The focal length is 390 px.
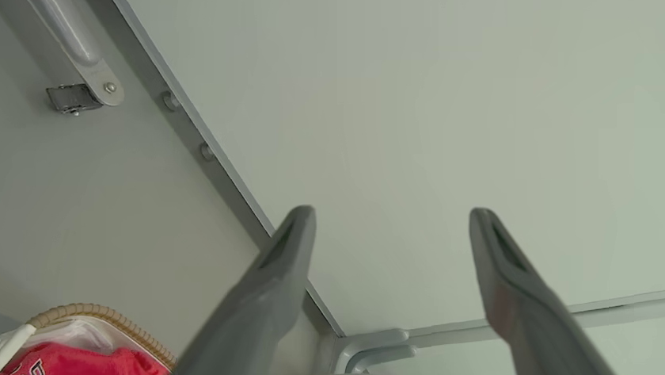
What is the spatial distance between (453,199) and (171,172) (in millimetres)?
504

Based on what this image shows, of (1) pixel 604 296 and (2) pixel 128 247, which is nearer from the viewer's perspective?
(2) pixel 128 247

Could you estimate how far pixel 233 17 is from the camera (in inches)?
22.83

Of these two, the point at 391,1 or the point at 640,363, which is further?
the point at 640,363

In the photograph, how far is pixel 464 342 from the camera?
0.894 meters

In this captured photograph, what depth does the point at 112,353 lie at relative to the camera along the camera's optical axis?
0.398 metres

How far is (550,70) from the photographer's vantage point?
517mm

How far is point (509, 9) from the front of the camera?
1.600 ft

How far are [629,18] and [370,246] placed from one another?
1.864ft

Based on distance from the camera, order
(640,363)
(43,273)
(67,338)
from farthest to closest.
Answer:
1. (640,363)
2. (43,273)
3. (67,338)

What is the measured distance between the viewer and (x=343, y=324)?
3.096 feet

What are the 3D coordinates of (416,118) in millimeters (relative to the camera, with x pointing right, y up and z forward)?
(137, 111, 606)

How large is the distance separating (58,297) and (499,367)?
934 mm

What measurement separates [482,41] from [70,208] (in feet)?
1.977

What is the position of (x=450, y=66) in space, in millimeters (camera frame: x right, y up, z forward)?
(175, 179, 549)

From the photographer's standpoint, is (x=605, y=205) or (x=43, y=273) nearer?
(x=43, y=273)

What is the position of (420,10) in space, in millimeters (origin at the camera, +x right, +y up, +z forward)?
(122, 242, 517)

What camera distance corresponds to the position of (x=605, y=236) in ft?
2.143

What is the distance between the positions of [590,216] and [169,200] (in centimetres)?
74.6

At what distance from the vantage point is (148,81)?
0.716 meters

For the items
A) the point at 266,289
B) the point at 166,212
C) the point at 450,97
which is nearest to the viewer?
the point at 266,289

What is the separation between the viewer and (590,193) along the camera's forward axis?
24.02 inches

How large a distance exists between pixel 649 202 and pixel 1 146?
949 millimetres
